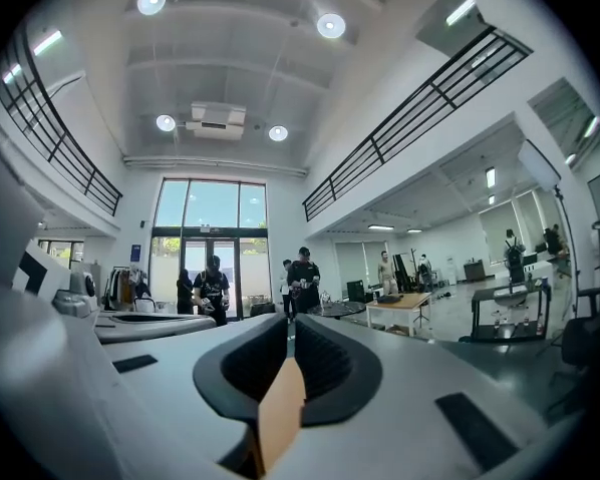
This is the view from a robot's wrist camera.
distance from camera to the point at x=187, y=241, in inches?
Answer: approx. 124 inches
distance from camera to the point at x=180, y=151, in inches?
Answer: approx. 120 inches
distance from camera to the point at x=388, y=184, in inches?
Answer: approx. 73 inches
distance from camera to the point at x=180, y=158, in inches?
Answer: approx. 114 inches
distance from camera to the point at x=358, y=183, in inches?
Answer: approx. 93 inches
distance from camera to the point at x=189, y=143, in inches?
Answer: approx. 125 inches
